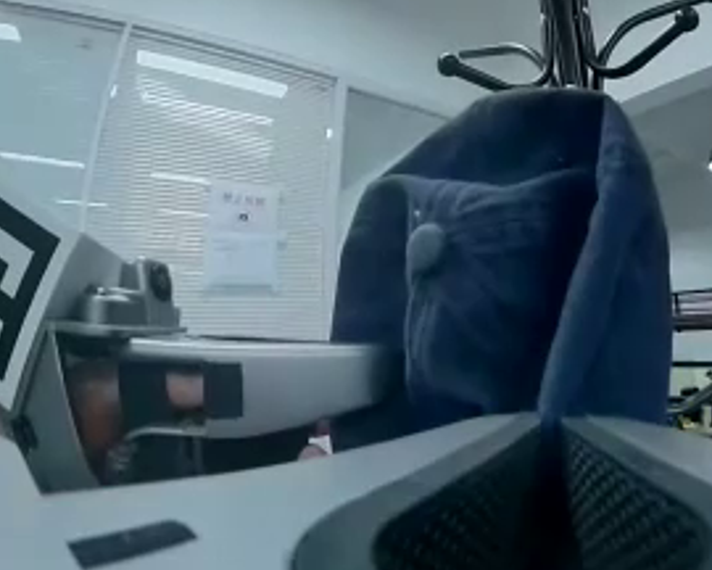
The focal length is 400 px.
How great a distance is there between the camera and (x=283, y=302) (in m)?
2.074

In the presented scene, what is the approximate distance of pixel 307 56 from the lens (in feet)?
7.000

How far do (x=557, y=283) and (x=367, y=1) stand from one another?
108.31 inches

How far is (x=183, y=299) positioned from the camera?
1915 mm

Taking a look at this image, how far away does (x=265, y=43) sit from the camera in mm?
2057

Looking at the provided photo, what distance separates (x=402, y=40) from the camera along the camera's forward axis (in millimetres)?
2333

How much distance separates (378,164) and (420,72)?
0.659 m

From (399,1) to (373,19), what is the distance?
10.93 inches

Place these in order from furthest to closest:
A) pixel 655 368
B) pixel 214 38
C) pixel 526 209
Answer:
pixel 214 38
pixel 526 209
pixel 655 368

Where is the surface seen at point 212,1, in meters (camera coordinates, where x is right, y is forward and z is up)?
(-0.880, 1.950, 1.396)

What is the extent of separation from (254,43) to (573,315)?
2382 millimetres

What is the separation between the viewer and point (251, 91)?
2.043 meters

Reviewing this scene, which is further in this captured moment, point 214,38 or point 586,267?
point 214,38

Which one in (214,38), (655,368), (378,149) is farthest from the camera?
(378,149)

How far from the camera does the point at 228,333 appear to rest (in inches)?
77.90

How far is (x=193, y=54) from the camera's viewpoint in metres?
1.936

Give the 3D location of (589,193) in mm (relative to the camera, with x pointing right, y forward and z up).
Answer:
(74, 112, 29)

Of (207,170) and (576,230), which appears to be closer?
(576,230)

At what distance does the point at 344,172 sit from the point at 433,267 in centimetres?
242.1

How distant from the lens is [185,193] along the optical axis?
1933 mm

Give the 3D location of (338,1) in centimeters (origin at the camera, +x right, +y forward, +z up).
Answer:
(-24.0, 218.9, 165.9)

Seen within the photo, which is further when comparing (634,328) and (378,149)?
(378,149)

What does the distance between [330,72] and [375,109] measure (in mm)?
358
